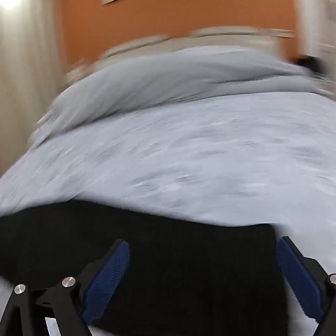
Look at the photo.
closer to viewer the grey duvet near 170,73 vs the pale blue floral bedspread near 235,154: pale blue floral bedspread
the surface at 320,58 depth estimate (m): 1.322
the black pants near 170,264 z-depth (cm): 23.6
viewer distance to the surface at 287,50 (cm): 153.7
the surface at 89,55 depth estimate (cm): 193.9
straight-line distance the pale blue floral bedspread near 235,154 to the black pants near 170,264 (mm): 291
